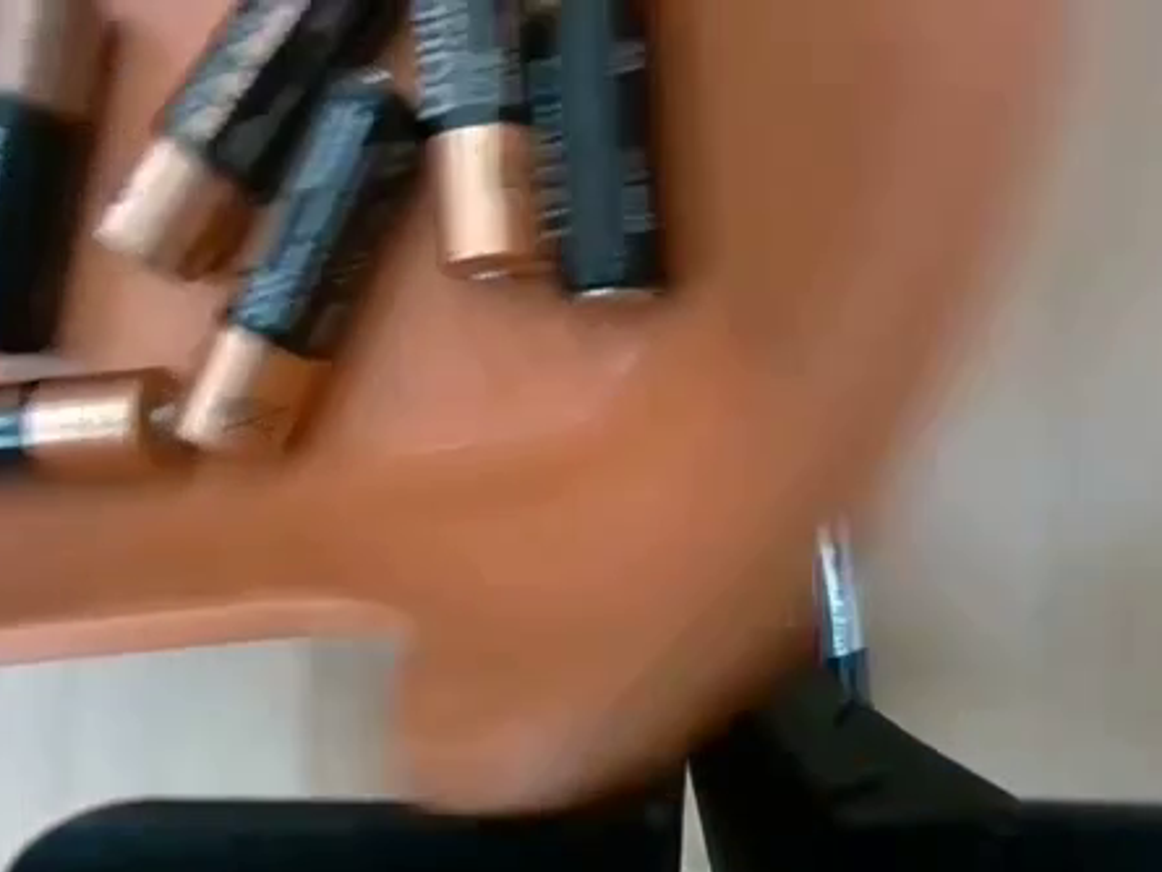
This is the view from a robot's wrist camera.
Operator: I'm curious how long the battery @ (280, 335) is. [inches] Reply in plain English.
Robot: Measured end to end, the battery @ (280, 335) is approximately 2.1 inches.
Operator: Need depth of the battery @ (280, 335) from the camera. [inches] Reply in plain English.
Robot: Looking through the camera, the battery @ (280, 335) is about 4.5 inches away.
